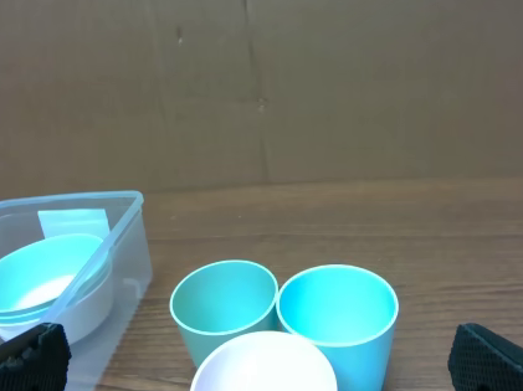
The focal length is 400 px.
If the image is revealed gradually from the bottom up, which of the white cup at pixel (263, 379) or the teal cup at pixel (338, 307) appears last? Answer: The teal cup.
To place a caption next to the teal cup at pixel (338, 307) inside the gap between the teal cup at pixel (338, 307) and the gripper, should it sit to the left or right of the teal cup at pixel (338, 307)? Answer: Left.
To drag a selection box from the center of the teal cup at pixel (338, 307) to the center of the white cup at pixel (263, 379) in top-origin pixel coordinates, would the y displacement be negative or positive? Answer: Positive.
